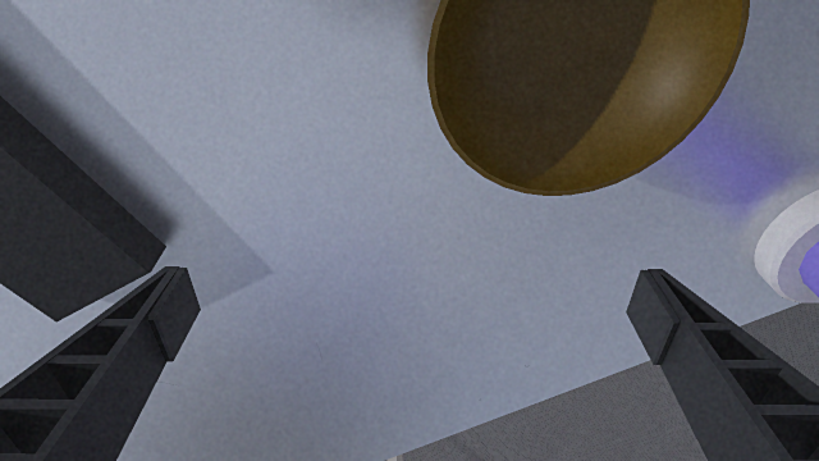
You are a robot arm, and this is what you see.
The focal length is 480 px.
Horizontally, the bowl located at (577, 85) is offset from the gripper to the right.
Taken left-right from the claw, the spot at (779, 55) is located 19.2 centimetres to the right.
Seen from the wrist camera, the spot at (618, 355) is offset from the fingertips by 16.8 centimetres to the right.
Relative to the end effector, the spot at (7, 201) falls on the left.
